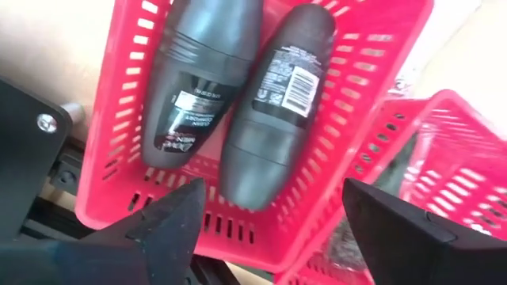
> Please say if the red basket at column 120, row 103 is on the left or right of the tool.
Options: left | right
left
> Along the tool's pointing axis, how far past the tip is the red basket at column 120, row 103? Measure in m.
0.017 metres
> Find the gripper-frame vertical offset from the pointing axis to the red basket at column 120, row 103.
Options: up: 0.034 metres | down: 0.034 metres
up: 0.034 metres
